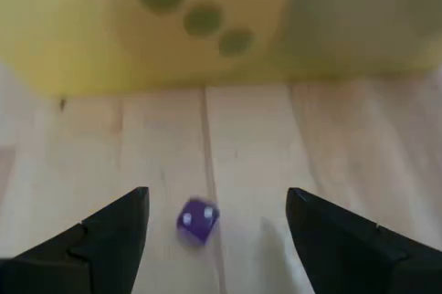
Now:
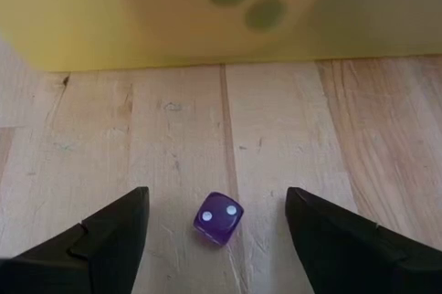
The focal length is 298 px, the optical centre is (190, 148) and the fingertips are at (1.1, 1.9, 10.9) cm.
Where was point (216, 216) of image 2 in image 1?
[196, 217]
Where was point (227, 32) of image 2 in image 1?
[204, 58]
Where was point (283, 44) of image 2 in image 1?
[254, 67]
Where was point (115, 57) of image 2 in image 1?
[106, 82]
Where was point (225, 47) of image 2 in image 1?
[203, 71]
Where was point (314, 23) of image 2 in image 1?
[280, 47]
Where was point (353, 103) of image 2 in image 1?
[318, 118]
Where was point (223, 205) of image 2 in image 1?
[201, 207]
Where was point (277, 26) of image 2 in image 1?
[246, 51]
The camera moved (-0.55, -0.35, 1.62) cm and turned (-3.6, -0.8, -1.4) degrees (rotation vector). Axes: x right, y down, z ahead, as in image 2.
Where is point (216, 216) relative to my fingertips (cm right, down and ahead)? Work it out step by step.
Same point in image 1: (196, 217)
Lens distortion: small
With the camera's turn undone = (196, 217) rotated by (3.6, 0.8, 1.4) degrees = (199, 198)
Shift in y = 198 - 216 = -18 px
Pixels from centre = 198 - 148 = 50 px
Depth = (focal length * move down - pixels from centre * move ahead) / shift = (298 * (-0.35) - 50 * 1.62) / (-18) = (-104.3 - 81) / (-18) = -185.3 / (-18) = 10.3 cm
Right of the camera = (x - centre x) * depth / focal length = (216 - 190) * 10.3 / 298 = 0.9 cm
Down from the camera = (y - centre y) * depth / focal length = (216 - 148) * 10.3 / 298 = 2.4 cm
From the fingertips = (right, down, depth) - fingertips = (0.9, 2.4, 10.3) - (1.1, 1.9, 10.9) = (-0.2, 0.5, -0.6) cm
Between the fingers? yes
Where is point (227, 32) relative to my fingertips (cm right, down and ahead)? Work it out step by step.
Same point in image 1: (204, 58)
Lens distortion: small
With the camera's turn undone = (204, 58) rotated by (3.6, 0.8, 1.4) degrees = (211, 37)
Shift in x = 211 - 227 = -16 px
Pixels from centre = 211 - 190 = 21 px
Depth = (focal length * move right - pixels from centre * move ahead) / shift = (298 * (-0.55) - 21 * 1.62) / (-16) = (-163.9 - 34.02) / (-16) = -197.92 / (-16) = 12.4 cm
Right of the camera = (x - centre x) * depth / focal length = (227 - 190) * 12.4 / 298 = 1.5 cm
Down from the camera = (y - centre y) * depth / focal length = (32 - 148) * 12.4 / 298 = -4.8 cm
From the fingertips = (right, down, depth) - fingertips = (1.5, -4.8, 12.4) - (1.1, 1.9, 10.9) = (0.4, -6.7, 1.5) cm
Between the fingers? no
